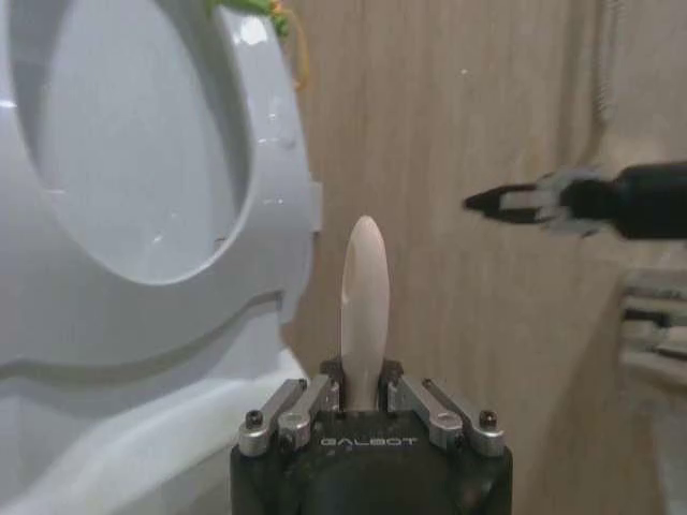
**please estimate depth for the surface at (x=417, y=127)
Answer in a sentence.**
The camera is separated from the surface at (x=417, y=127) by 704 mm.

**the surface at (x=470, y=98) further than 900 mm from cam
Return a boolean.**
False

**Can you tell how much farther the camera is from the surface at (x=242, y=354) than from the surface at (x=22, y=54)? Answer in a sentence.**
The distance from the camera to the surface at (x=242, y=354) minus the distance to the surface at (x=22, y=54) comes out to 155 mm.

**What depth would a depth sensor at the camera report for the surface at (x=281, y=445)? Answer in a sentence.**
The distance from the camera to the surface at (x=281, y=445) is 120 mm.

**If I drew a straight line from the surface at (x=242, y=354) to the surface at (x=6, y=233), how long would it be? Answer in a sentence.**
The Euclidean distance from the surface at (x=242, y=354) to the surface at (x=6, y=233) measures 251 mm.

